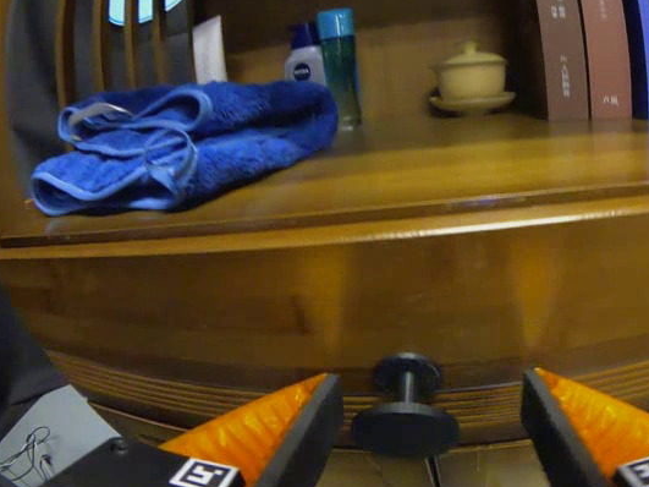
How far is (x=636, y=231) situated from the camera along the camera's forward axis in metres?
0.097

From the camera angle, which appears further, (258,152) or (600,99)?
(600,99)

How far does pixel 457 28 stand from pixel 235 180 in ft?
1.156

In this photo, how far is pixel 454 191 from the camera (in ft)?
0.436

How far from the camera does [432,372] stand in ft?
0.430

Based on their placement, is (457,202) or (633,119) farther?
(633,119)

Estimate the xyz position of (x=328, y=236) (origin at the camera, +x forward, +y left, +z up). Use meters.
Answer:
(0.129, -0.001, 0.002)

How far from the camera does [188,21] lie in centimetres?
41.5

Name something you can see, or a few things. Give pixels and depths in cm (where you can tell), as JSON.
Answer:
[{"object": "countertop", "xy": [496, 169], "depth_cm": 15.1}, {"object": "blue towel", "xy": [183, 141]}]

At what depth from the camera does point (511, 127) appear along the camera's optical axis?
0.825ft

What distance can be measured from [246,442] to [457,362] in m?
0.080

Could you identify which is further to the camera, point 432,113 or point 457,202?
point 432,113

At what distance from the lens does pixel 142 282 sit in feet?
0.511

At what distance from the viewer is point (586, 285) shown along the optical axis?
0.359 ft

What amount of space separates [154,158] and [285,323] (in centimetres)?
12.8

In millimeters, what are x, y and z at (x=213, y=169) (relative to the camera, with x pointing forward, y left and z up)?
(187, 55, 39)

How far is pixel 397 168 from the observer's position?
18.5 cm

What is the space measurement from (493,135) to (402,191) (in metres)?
0.129
